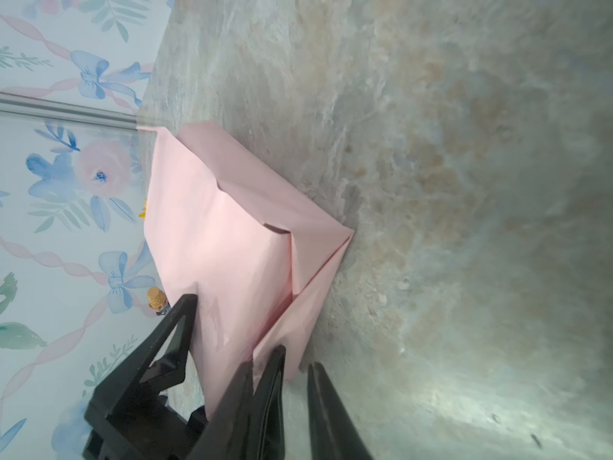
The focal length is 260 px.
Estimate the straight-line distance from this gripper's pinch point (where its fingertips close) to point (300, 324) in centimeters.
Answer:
7.9

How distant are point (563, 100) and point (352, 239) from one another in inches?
4.18

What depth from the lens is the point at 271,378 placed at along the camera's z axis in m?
0.147

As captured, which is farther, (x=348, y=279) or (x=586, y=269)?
(x=348, y=279)

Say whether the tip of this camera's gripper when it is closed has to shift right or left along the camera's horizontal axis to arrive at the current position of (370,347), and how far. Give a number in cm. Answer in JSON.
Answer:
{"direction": "right", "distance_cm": 5.0}

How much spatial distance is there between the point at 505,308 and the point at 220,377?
155mm

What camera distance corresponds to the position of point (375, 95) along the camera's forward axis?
0.505 ft

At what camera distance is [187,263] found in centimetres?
18.6

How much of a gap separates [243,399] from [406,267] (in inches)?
4.16

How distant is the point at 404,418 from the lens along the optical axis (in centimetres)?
15.5

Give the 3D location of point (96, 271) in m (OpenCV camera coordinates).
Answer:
(-0.501, 0.093, 0.566)

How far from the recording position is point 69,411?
0.490m

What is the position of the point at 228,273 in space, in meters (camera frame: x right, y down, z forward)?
(-0.045, 0.023, 0.143)

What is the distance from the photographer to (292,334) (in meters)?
0.171

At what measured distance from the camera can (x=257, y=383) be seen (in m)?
0.156

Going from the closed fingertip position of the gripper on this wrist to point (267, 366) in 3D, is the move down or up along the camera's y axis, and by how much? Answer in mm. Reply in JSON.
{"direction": "down", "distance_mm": 25}

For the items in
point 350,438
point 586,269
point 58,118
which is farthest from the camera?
point 58,118

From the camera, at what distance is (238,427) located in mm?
72

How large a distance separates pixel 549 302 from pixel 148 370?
0.759 ft

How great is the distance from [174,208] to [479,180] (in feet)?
0.640

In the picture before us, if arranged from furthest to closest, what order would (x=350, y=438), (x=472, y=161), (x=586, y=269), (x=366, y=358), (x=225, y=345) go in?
(x=366, y=358) > (x=225, y=345) > (x=472, y=161) > (x=586, y=269) > (x=350, y=438)

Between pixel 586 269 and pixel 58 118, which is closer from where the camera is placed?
pixel 586 269

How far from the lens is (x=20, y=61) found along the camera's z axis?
42.8 centimetres

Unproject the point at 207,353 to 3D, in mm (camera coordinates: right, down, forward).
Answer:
(-69, 79, 170)

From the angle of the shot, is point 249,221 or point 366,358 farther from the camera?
point 366,358

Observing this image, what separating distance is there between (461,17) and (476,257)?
10.1cm

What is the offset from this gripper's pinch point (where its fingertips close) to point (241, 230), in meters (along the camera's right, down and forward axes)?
(-0.023, -0.050, 0.036)
